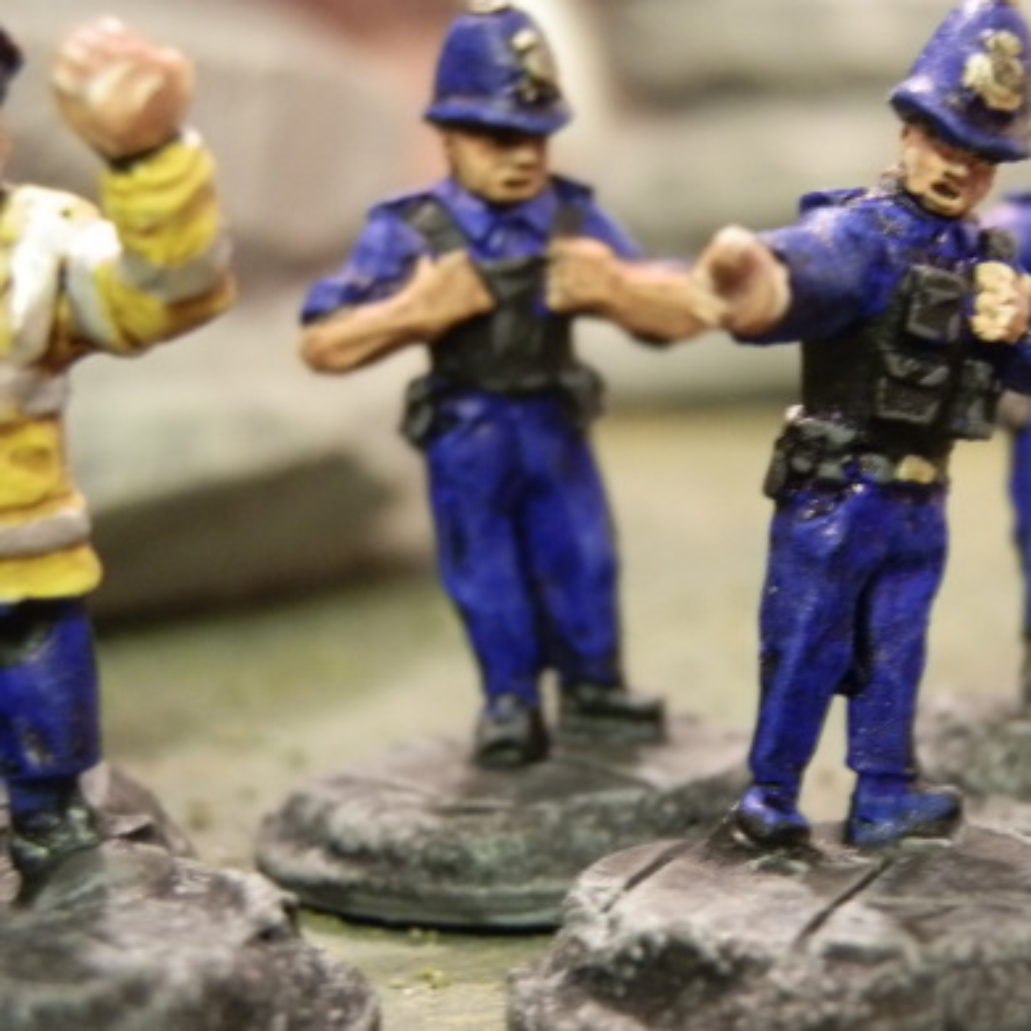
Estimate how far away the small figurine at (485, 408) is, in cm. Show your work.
Edges: (491, 7), (389, 915)
True size ~ 4.2 cm
Apparent size = sqrt((491 - 389)**2 + (915 - 7)**2) = 914 px
Focal length ~ 2480 px
Depth = focal length * true size / apparent size = 2480 * 4.2 / 914 = 11.4 cm
